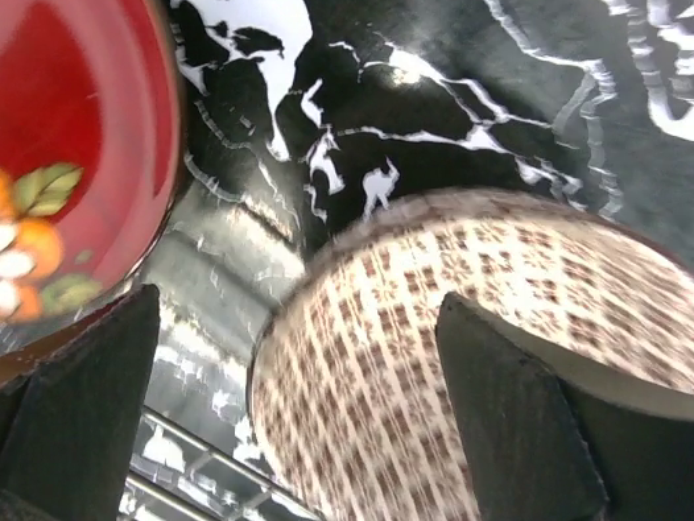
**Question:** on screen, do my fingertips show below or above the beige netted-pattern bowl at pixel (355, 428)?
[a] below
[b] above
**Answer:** [b] above

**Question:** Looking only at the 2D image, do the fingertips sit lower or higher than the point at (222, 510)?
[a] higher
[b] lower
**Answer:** [a] higher

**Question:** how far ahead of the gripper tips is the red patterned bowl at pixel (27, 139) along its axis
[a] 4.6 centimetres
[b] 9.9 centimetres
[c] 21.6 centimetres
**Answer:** [a] 4.6 centimetres

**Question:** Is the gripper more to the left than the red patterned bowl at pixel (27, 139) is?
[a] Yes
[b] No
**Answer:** [b] No

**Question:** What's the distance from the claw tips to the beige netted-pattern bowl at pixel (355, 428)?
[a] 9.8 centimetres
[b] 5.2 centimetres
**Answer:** [b] 5.2 centimetres

